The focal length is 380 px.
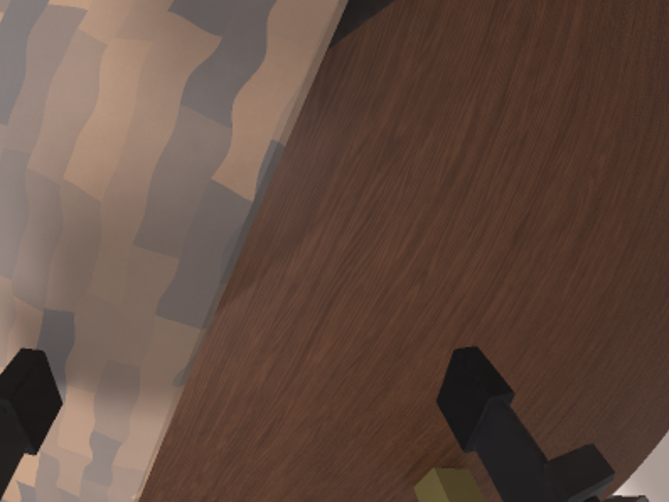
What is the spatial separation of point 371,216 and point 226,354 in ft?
1.779

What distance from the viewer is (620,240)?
3.937 ft

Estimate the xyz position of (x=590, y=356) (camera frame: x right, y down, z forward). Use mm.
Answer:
(1181, 460, 1400)

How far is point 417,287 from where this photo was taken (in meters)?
1.038

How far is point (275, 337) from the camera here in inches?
39.37

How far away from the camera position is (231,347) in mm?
984

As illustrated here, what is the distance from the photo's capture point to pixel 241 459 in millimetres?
1161

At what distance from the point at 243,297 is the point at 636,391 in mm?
2403

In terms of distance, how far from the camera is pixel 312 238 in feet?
3.021

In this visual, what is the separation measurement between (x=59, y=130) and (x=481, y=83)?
1.015 m

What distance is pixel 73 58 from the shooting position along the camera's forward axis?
2.31 inches

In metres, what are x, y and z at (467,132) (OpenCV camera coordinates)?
(0.357, -0.301, 0.913)

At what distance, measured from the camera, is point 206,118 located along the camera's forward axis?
7.1cm

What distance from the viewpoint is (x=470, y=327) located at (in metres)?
1.142

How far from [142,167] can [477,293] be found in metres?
1.145

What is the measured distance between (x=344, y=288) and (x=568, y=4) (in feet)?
3.700

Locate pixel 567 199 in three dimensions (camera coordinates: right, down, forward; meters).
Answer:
(0.765, -0.157, 1.064)
